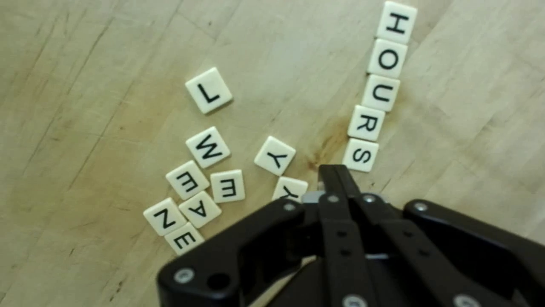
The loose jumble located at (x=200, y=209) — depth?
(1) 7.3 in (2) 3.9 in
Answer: (1) 7.3 in
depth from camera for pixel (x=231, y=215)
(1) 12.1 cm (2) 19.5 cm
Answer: (2) 19.5 cm
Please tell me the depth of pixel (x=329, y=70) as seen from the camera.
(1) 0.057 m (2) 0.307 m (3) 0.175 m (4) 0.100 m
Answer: (3) 0.175 m
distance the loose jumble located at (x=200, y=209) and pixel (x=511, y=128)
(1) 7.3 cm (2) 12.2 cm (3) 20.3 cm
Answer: (3) 20.3 cm
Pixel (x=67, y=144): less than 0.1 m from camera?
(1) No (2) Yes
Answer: (1) No
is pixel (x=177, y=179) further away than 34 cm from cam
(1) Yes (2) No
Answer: (2) No
